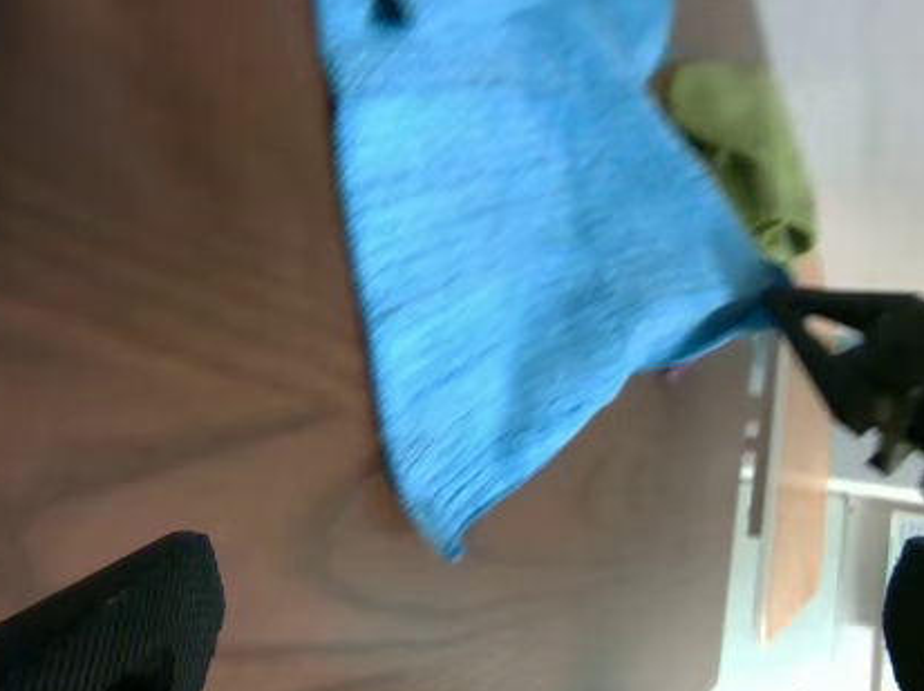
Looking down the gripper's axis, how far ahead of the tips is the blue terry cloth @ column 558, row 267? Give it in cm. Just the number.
26.5

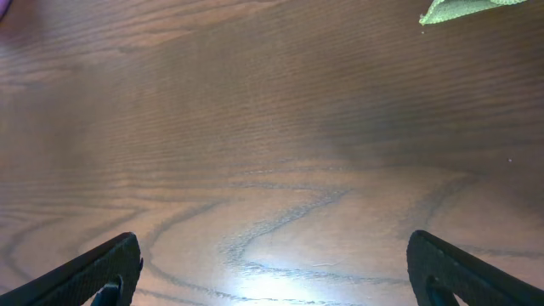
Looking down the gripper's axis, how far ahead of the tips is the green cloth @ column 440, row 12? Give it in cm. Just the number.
15.5

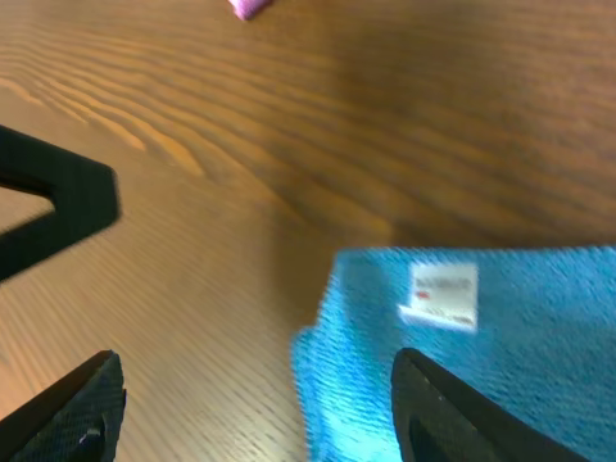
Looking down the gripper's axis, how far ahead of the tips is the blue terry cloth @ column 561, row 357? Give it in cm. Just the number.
3.1

